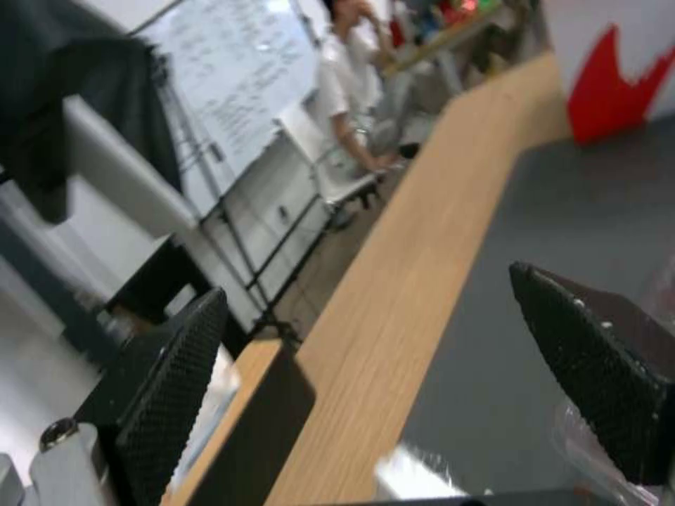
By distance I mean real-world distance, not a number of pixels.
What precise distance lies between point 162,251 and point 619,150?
2352 mm

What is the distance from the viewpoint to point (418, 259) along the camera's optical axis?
19.87 inches

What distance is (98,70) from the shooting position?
0.862 m

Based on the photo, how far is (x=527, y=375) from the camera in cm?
29.2

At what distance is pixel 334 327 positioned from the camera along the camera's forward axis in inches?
21.29

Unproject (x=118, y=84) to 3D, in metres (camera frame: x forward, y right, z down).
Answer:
(0.884, -0.572, -0.338)

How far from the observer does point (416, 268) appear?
1.629ft

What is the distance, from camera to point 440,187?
591mm

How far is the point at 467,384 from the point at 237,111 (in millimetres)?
2323

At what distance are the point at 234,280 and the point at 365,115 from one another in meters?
1.320

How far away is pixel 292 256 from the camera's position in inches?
110.95

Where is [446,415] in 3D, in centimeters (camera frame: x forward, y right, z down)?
(32.0, 10.3, 11.2)

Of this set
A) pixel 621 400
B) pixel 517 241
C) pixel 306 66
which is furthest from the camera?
pixel 306 66

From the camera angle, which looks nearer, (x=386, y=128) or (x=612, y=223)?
(x=612, y=223)

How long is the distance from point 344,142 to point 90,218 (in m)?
1.555

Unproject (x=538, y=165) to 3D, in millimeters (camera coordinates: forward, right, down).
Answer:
(452, 268, -91)

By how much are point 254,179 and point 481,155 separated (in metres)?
2.243

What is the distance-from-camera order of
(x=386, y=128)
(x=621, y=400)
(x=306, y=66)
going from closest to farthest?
(x=621, y=400)
(x=386, y=128)
(x=306, y=66)

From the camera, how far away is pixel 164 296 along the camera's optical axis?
2.240 meters

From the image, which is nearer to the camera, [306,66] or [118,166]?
[118,166]

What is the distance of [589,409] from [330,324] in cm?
47.7

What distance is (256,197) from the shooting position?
2629 mm
